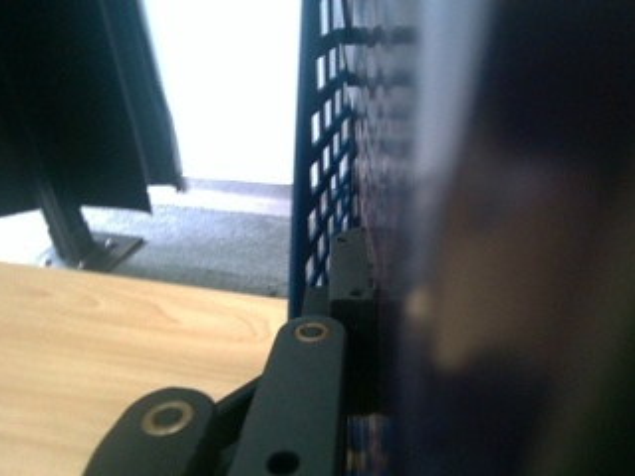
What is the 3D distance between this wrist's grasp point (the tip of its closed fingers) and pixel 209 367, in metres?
0.259

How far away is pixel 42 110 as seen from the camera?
1.281m

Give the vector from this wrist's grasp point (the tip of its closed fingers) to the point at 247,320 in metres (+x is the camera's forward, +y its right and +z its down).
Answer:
(0.264, -0.077, 0.062)

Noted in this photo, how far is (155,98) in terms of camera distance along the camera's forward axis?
165.8 cm

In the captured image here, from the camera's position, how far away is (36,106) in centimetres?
126.8

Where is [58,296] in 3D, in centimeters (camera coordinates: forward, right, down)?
(41.5, -23.9, 5.4)

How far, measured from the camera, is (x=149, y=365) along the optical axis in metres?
0.338

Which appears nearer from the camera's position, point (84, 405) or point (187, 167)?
point (84, 405)

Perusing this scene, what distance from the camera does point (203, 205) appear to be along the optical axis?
1.804 m

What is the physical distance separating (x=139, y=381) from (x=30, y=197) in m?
1.322

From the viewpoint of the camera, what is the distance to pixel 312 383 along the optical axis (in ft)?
0.225

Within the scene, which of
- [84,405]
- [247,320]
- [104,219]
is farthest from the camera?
[104,219]

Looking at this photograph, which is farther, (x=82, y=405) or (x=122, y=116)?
(x=122, y=116)

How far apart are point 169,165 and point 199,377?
5.320 feet

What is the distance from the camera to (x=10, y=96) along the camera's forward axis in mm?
1207

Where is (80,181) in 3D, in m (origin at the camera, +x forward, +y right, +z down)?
(1.409, -0.745, -0.179)

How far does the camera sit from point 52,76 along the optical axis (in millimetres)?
1232

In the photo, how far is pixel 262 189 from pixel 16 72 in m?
0.899

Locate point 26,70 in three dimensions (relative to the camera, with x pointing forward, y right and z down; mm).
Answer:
(1220, -786, -456)

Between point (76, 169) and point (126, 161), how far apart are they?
16.0 cm

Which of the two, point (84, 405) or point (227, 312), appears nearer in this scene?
point (84, 405)

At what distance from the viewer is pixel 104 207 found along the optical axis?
145.7 centimetres

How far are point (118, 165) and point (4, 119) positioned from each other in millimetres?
301

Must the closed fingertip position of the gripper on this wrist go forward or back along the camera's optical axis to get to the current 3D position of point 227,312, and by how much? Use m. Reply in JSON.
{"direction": "forward", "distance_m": 0.273}

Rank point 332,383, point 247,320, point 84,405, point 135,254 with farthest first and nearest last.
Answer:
point 135,254
point 247,320
point 84,405
point 332,383

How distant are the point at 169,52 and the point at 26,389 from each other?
1.529 metres

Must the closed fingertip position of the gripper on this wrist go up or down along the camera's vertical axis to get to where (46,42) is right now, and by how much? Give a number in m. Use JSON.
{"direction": "up", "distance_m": 0.526}
